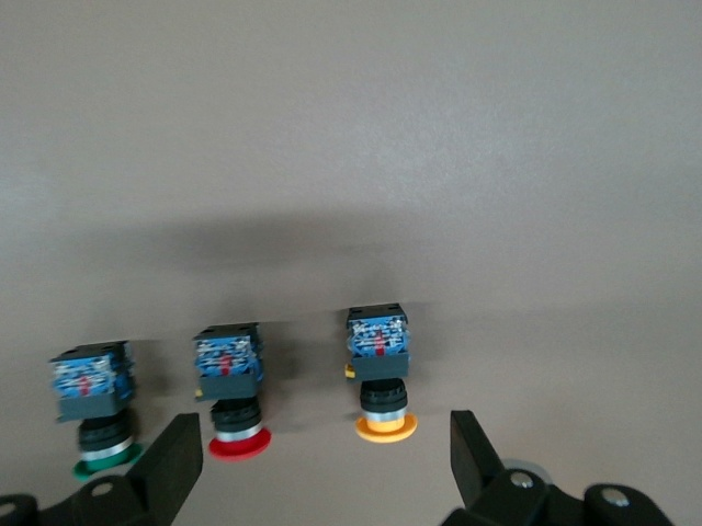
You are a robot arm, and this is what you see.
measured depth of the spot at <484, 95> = 0.238 m
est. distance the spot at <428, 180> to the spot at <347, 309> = 0.091 m
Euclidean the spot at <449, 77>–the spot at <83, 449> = 0.304 m
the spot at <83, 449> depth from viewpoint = 0.250 m
